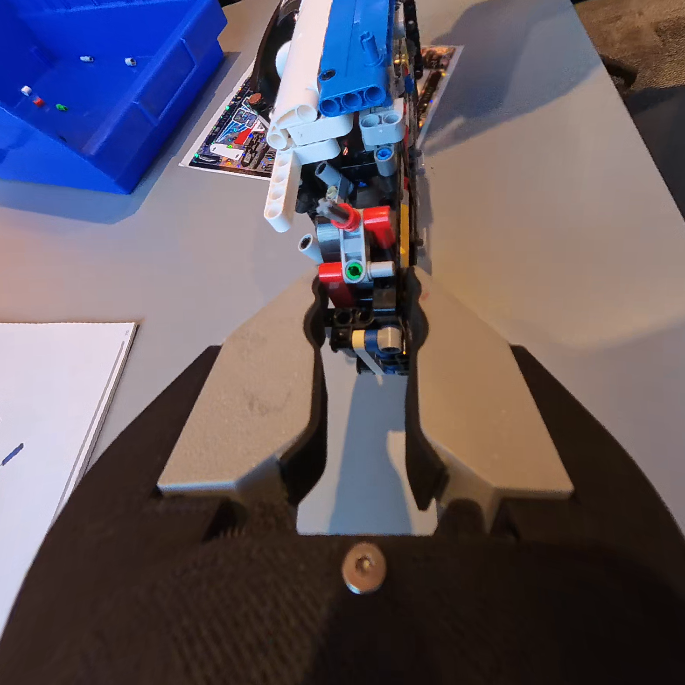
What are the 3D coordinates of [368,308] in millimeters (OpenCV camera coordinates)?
(9, -13, 128)

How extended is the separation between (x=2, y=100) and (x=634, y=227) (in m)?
0.64

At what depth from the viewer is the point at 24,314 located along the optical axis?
0.31 metres

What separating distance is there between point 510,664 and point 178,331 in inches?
9.95

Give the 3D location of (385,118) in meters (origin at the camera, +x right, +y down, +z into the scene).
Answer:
(0.015, -0.080, 0.124)

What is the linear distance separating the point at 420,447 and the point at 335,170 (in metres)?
0.11

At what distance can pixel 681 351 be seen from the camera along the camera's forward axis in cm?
16.7

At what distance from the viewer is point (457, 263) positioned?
216mm

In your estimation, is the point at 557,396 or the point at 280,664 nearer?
the point at 280,664

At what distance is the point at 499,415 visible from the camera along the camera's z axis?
0.08 meters

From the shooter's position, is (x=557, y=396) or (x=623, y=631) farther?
(x=557, y=396)

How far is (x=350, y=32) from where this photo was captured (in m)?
0.12

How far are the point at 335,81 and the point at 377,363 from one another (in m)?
0.10

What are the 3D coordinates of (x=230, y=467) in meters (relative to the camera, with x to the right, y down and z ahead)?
(-0.019, 0.021, 0.070)

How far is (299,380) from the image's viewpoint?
3.38 inches

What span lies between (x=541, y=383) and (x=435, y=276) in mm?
145

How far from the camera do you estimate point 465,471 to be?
6.7 centimetres

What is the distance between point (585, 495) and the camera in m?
0.06

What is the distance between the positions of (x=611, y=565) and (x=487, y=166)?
0.786ft

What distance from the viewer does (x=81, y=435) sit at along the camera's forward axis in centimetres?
24.9
